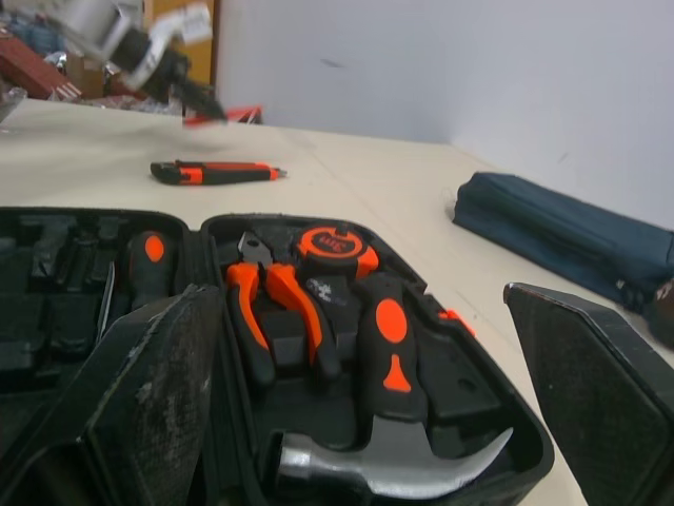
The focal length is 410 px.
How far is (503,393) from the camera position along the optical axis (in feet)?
0.676

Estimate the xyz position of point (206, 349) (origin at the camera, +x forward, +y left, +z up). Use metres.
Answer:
(0.085, 0.027, -0.019)

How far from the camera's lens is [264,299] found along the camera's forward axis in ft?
0.860

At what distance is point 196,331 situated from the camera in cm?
7.9

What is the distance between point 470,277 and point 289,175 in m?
0.261

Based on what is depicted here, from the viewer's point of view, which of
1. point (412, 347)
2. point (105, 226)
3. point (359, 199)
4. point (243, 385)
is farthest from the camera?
point (359, 199)

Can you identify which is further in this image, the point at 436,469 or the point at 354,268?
the point at 354,268

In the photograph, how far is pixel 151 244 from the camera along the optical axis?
0.260m

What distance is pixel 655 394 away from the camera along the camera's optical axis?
0.185 ft

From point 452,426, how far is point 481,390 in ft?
0.096

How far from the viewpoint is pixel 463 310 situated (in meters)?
0.324

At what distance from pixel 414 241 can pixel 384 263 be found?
0.120 meters

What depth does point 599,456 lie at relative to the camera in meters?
0.066

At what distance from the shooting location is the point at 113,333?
0.217ft

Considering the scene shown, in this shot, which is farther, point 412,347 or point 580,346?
point 412,347

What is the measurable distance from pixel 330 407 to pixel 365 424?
0.072ft

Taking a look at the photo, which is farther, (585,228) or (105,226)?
(585,228)

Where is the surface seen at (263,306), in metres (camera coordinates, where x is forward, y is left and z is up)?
(0.255, 0.047, -0.031)

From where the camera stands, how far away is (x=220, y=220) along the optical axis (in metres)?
0.310

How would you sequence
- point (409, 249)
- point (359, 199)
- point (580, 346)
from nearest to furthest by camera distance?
point (580, 346), point (409, 249), point (359, 199)

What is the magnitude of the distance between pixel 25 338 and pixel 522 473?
225 mm

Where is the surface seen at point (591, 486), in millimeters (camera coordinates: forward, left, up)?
(69, -42, -39)

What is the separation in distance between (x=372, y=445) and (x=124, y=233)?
0.719 feet
